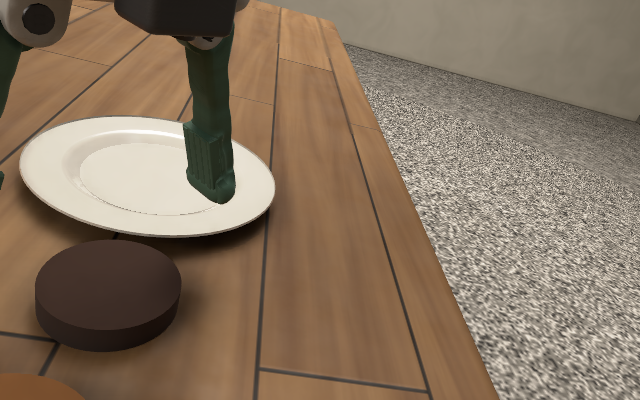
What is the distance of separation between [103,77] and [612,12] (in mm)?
6377

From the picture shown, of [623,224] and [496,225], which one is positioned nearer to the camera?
[496,225]

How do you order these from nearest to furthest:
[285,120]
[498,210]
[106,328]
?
1. [106,328]
2. [285,120]
3. [498,210]

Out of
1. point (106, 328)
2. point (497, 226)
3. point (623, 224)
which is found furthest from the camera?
point (623, 224)

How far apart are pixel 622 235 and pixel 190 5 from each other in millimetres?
3204

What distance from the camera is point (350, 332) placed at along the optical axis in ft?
0.895

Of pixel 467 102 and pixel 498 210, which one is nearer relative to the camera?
pixel 498 210

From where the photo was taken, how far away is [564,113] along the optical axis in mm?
5432

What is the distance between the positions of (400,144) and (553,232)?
104.4cm

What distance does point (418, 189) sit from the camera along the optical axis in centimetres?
258.4

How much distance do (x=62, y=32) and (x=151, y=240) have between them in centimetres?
16.3

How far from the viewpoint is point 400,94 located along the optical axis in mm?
4207

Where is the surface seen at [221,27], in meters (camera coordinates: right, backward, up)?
(-0.032, -0.157, 0.056)

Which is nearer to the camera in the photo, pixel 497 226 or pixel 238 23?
pixel 238 23

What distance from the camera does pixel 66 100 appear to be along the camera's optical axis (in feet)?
1.404

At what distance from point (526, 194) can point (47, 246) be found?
3027 mm

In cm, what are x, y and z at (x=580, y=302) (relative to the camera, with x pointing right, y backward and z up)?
(109.1, -203.5, -42.9)

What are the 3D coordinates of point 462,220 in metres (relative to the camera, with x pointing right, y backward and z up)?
(0.705, -2.405, -0.101)

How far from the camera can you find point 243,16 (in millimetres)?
954

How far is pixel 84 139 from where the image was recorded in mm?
354

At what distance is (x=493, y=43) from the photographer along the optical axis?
5.543 meters

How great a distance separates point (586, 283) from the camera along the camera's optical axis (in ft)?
7.187

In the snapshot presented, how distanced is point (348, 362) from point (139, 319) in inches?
4.20
